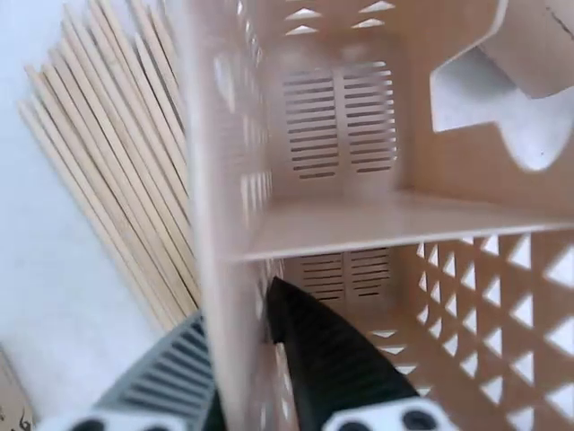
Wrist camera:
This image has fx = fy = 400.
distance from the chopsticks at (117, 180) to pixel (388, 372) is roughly 7.1 inches
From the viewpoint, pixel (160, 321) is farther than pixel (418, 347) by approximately 1.8 inches.
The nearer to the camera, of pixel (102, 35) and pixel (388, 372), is pixel (388, 372).
